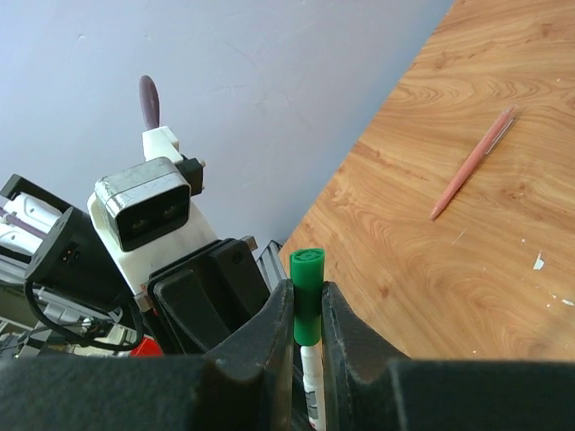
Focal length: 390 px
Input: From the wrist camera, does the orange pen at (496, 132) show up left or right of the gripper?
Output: Right
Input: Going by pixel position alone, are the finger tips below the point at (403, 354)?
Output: No
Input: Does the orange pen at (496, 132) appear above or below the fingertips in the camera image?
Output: Above
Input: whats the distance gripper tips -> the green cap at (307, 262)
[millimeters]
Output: 22 mm
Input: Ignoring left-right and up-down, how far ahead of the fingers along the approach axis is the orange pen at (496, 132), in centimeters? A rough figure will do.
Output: 27 cm
